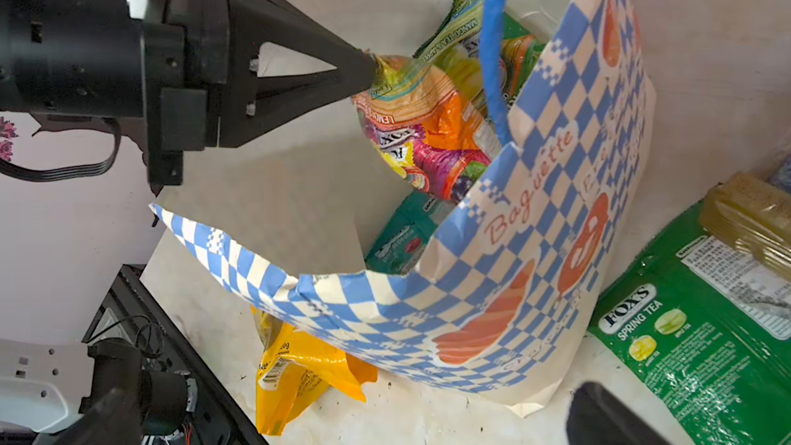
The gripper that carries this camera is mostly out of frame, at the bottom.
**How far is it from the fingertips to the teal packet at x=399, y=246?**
34.1 cm.

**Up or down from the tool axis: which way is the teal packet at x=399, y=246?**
Down.

